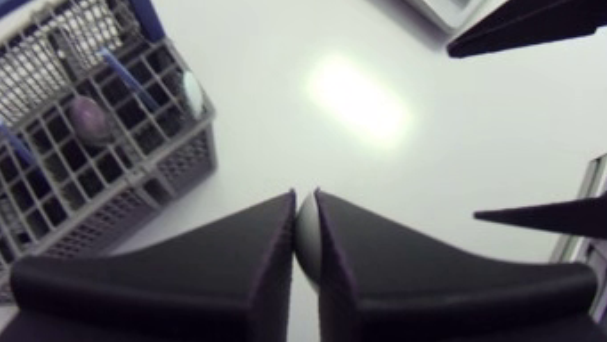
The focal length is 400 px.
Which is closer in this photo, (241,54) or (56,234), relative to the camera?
(56,234)

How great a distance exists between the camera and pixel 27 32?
0.224m

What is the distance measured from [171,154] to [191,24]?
0.645 feet

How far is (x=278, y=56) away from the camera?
1.246 ft

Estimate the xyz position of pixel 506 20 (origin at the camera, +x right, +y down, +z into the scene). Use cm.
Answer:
(7.9, -5.5, 13.3)

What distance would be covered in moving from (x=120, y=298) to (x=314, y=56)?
1.211ft

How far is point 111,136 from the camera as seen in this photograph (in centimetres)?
21.7

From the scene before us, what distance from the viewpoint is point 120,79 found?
0.224m

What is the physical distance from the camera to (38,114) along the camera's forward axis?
0.211 m

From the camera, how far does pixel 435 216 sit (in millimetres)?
362

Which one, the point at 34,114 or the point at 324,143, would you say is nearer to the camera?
the point at 34,114

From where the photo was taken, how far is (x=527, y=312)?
42 millimetres

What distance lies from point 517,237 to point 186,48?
38.1 cm

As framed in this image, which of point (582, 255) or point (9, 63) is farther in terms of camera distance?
point (582, 255)

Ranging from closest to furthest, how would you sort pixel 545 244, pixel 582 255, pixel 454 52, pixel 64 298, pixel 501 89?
1. pixel 64 298
2. pixel 454 52
3. pixel 582 255
4. pixel 545 244
5. pixel 501 89

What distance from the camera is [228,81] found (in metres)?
0.365

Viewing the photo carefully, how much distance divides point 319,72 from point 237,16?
10.2 cm

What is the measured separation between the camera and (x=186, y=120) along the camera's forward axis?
9.07 inches

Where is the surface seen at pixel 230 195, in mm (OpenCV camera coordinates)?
(-62, 21, 340)

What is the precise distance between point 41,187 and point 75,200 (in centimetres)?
2.6

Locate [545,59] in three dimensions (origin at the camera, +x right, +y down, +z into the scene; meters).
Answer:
(0.314, -0.131, 0.439)

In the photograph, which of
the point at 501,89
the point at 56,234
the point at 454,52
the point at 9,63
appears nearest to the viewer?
the point at 454,52

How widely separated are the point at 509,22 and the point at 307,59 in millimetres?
268
